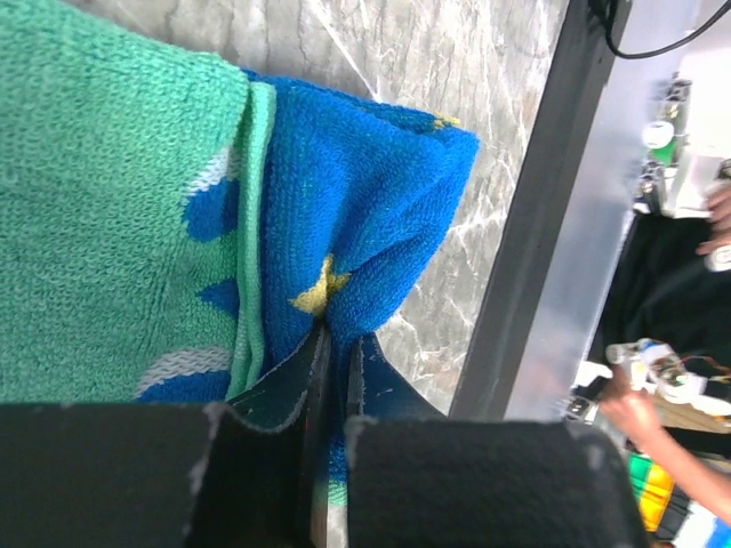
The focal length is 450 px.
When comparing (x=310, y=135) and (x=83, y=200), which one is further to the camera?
(x=310, y=135)

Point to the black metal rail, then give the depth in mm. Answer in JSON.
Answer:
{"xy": [537, 217], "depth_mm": 321}

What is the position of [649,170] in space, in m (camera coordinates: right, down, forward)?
(0.427, -0.159, 0.662)

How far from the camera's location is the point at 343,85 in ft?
0.452

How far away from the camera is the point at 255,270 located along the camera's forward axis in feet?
0.372

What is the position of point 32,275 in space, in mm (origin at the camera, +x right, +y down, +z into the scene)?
(-60, 0, 80)

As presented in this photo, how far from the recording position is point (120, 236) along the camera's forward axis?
87 mm

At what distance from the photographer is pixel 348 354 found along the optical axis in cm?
12.7

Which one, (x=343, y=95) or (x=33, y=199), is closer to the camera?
(x=33, y=199)

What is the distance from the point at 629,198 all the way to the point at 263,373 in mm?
665

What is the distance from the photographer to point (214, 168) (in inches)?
3.74

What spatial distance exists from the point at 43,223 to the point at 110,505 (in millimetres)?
67

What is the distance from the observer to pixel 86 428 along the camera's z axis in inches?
1.30

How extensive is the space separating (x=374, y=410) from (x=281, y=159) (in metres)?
0.062

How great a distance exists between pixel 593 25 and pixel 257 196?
0.304 m

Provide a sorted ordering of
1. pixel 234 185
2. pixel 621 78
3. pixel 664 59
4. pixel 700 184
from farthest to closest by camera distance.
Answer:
pixel 700 184 → pixel 664 59 → pixel 621 78 → pixel 234 185

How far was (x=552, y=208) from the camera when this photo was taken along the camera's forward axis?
340 millimetres

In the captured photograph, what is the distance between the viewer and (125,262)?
0.089m
